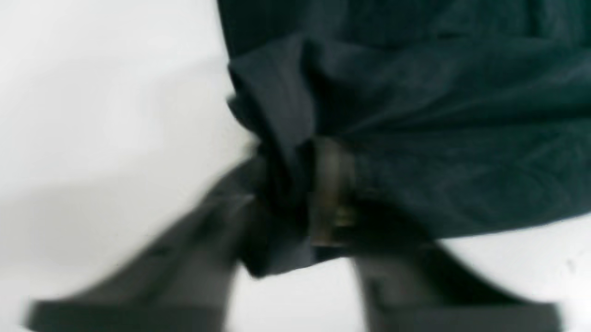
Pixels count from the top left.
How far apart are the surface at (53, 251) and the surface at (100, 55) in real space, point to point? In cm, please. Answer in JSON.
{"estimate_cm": 9.0}

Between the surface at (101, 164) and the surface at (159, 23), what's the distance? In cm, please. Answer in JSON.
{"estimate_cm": 6.4}

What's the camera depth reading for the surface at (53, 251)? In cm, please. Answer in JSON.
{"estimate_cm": 11.1}

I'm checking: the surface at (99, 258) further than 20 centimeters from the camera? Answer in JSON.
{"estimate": false}

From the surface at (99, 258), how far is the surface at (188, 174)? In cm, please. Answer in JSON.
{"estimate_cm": 5.7}

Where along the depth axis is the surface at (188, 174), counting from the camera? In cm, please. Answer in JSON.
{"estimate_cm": 11.1}

